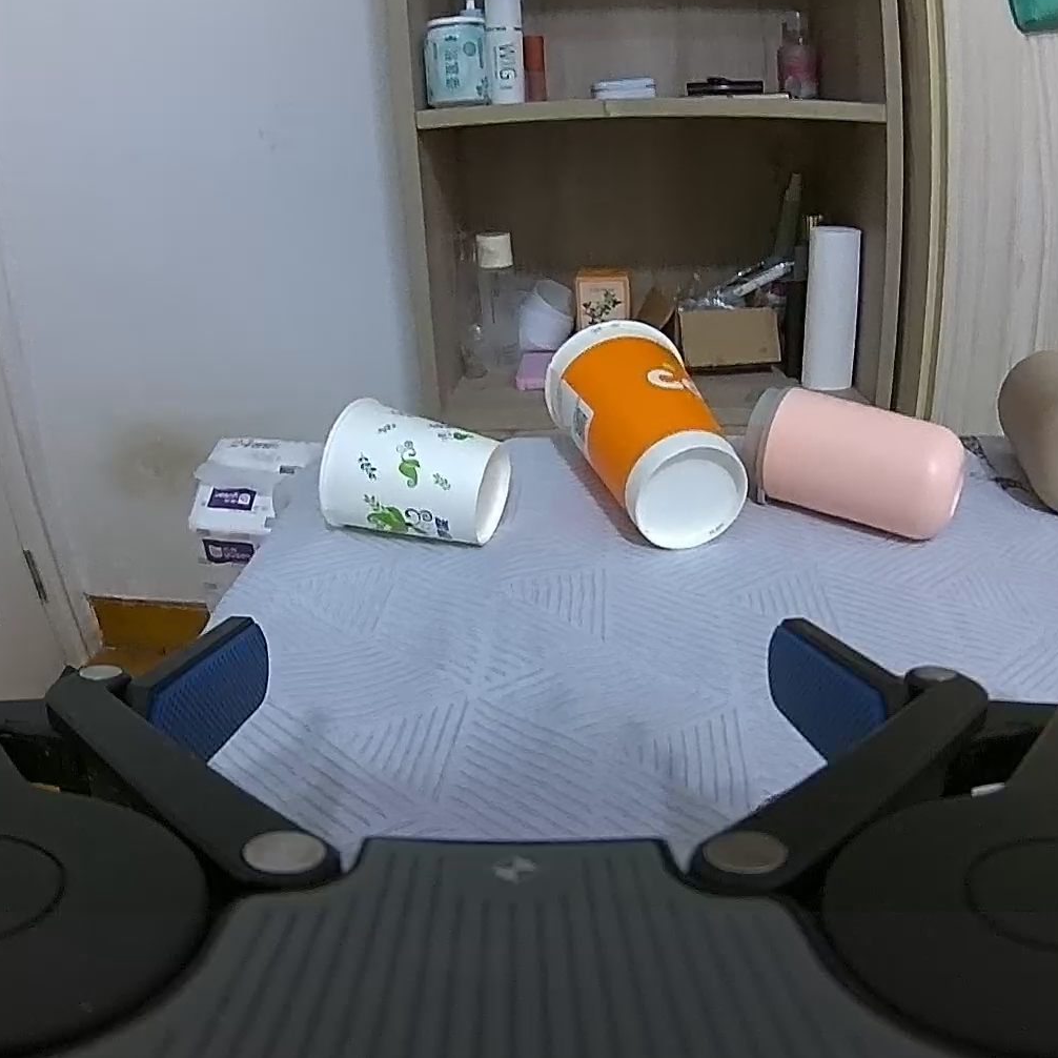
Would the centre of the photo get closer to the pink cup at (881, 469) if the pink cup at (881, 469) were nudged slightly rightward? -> No
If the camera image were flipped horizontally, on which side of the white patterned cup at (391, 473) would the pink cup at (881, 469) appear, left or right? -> Left
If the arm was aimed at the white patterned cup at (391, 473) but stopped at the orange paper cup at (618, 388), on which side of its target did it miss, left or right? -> Right
